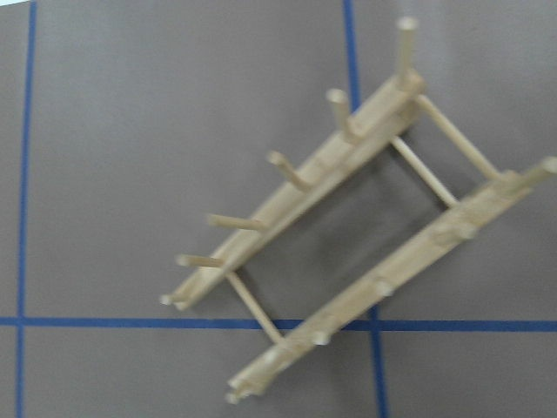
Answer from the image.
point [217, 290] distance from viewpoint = 429 mm.
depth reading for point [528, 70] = 385 mm.
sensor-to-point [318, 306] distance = 403 mm.
